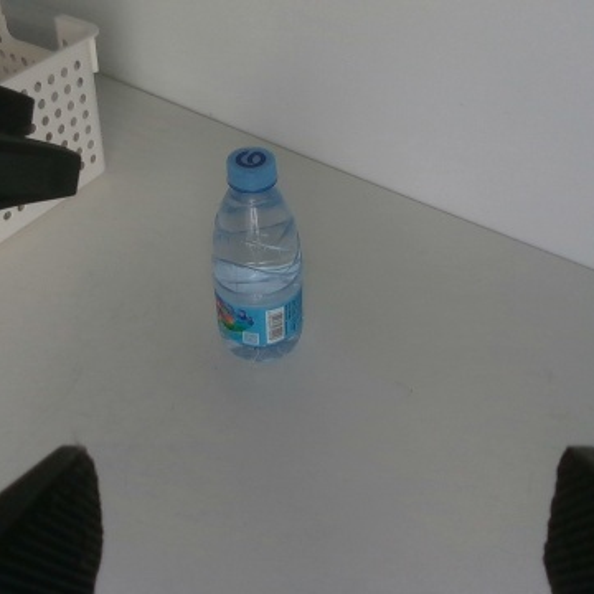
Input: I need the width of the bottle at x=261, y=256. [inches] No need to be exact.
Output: 2 inches
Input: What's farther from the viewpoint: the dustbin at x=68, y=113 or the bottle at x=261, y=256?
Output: the dustbin
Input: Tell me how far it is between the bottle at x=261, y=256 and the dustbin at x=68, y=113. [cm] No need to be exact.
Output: 30 centimetres
